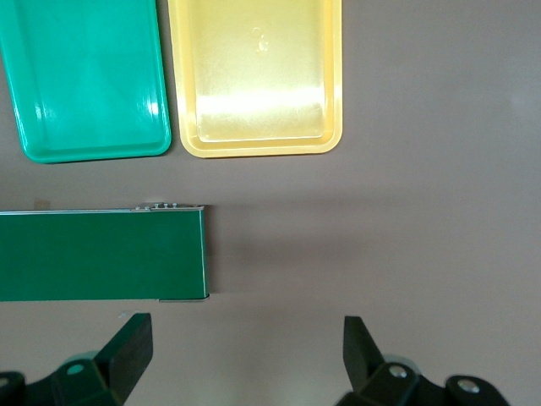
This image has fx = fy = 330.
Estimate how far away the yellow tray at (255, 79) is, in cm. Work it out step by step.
Actual span ≈ 26.7 cm
Edge pixels: (175, 79), (341, 79)
Span in pixels = 341 − 175 = 166 px
Depth = focal length × actual span ÷ span in pixels = 330 × 26.7 ÷ 166 = 53.1 cm
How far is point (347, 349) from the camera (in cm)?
13.8
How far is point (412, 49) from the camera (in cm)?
53.2
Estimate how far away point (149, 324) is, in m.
0.149
